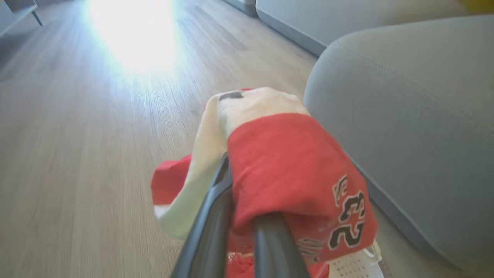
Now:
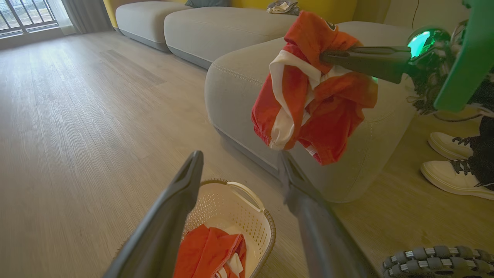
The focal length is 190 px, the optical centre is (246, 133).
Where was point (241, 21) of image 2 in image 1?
out of view
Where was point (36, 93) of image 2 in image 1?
[129, 40]
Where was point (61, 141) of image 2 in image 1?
[146, 95]
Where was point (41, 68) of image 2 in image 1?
[134, 16]
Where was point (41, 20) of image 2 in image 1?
out of view
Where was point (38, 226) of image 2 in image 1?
[118, 178]
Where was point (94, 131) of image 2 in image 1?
[176, 91]
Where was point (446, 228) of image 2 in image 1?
out of view
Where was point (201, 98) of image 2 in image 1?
[285, 76]
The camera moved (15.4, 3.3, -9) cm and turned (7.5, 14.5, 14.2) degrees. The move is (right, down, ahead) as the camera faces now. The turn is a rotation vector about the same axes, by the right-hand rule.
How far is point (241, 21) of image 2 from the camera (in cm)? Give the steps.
In image 1: out of view, so can't triangulate
Depth by eye ≈ 104.7 cm
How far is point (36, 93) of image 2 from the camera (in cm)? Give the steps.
In image 1: (129, 40)
Lens distortion: too large to triangulate
Depth by eye ≈ 117.9 cm
